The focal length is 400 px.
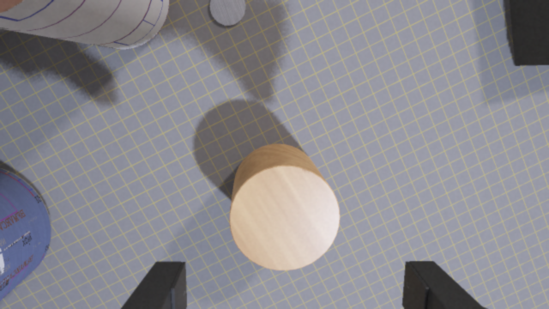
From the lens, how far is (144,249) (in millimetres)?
247

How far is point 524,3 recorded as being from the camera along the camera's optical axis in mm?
218

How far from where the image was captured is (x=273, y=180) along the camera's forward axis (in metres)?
0.18

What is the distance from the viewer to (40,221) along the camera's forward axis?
0.740 feet

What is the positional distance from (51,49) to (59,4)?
0.418ft

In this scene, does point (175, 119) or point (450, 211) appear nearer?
point (175, 119)

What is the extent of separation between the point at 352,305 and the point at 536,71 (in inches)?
7.18

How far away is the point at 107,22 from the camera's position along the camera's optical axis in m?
0.15

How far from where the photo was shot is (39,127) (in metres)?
0.23

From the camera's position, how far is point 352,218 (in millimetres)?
251

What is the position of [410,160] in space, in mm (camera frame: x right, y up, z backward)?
(83, -4, -246)

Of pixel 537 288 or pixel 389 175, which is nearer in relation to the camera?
pixel 389 175

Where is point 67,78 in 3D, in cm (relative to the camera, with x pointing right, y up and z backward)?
(-11.5, 4.2, -22.5)

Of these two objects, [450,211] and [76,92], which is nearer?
[76,92]

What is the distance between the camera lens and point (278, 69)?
231 mm

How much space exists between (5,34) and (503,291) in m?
0.34

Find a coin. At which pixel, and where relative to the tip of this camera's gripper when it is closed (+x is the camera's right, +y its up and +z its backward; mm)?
[227,11], offset (-32, 119, -94)

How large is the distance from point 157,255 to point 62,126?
0.09 metres

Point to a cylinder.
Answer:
(282,209)
